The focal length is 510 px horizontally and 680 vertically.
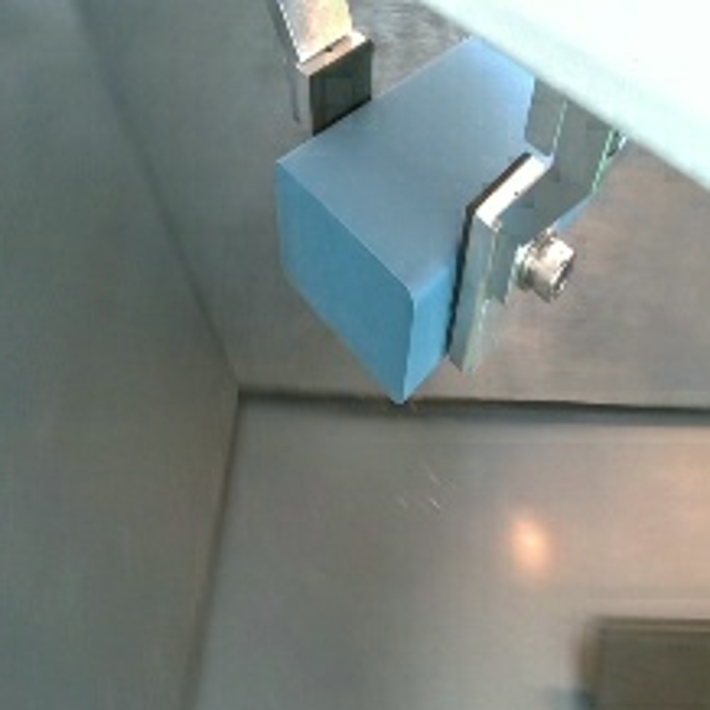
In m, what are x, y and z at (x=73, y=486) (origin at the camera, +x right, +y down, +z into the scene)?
(-0.130, 0.046, 0.237)

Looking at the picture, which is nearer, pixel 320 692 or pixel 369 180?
pixel 369 180

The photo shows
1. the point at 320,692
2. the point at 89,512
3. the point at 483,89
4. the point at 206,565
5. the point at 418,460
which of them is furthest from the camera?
the point at 418,460

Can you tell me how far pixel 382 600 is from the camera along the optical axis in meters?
0.28

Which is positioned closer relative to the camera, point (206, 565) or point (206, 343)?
point (206, 565)

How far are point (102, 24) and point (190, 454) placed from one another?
0.21 m

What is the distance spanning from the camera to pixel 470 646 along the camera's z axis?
0.896 feet

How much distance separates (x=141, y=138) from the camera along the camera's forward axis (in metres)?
0.33

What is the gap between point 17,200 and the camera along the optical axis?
254 mm

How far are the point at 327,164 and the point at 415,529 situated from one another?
0.21m

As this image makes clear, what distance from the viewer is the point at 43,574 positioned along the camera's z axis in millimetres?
217

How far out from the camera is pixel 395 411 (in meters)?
0.35

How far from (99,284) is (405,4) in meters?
0.22

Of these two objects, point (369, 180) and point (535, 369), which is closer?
point (369, 180)

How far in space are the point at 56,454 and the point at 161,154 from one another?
0.16 meters

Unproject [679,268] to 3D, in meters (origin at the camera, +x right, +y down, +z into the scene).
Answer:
(0.218, -0.043, 0.335)

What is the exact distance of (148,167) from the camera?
32.9cm

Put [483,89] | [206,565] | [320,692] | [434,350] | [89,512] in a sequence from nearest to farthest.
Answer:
[434,350]
[483,89]
[89,512]
[320,692]
[206,565]

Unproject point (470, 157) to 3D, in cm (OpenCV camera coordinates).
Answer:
(3.2, -4.1, 14.2)

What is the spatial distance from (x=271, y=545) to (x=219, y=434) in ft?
0.20

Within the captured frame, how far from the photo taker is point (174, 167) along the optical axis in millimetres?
328

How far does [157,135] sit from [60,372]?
137mm

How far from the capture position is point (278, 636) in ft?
0.90
